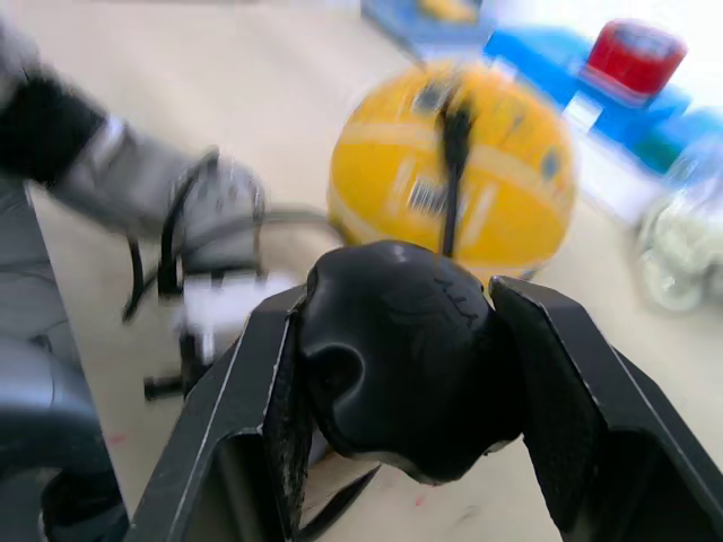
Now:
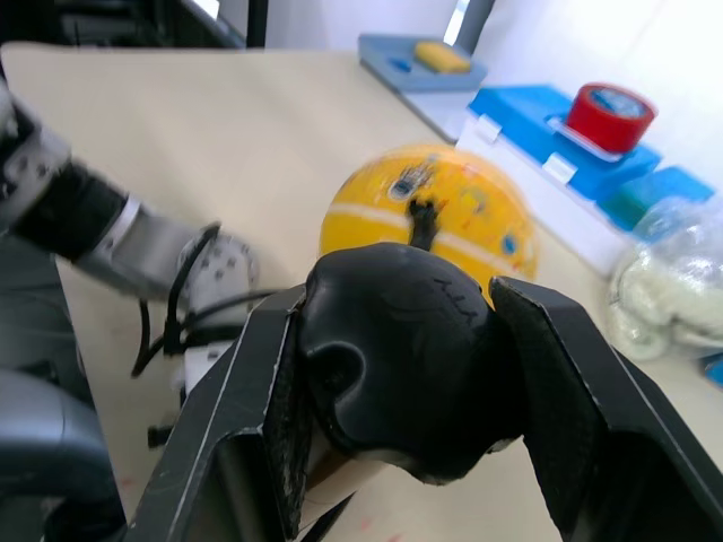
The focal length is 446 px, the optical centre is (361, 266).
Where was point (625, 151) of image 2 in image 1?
[653, 92]
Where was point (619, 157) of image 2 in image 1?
[646, 99]
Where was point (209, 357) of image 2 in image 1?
[209, 291]
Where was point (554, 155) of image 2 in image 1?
[576, 97]
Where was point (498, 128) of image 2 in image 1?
[516, 69]
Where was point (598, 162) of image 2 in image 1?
[623, 104]
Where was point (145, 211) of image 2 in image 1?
[132, 139]
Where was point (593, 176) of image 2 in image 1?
[619, 119]
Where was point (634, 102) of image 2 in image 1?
[662, 39]
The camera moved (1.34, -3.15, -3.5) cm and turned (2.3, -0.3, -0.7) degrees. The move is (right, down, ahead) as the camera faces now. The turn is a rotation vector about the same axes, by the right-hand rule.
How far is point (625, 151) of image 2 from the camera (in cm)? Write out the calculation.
Same point in image 1: (653, 92)
Lens distortion: small
Corrected for the turn = (653, 92) rotated by (-2.3, 0.3, 0.7) degrees = (654, 115)
Shift in y = 115 - 151 = -36 px
Pixels from centre = 115 - 266 = -151 px
Depth = (focal length * move down - pixels from centre * move ahead) / shift = (446 * (-3.15) - (-151) * (-3.5)) / (-36) = (-1404.9 - 528.5) / (-36) = -1933.4 / (-36) = 53.7 cm
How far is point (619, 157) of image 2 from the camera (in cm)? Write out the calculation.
Same point in image 1: (646, 99)
Lens distortion: small
Corrected for the turn = (646, 99) rotated by (-2.3, 0.3, 0.7) degrees = (647, 122)
Shift in y = 122 - 157 = -35 px
Pixels from centre = 122 - 266 = -144 px
Depth = (focal length * move down - pixels from centre * move ahead) / shift = (446 * (-3.15) - (-144) * (-3.5)) / (-35) = (-1404.9 - 504) / (-35) = -1908.9 / (-35) = 54.5 cm
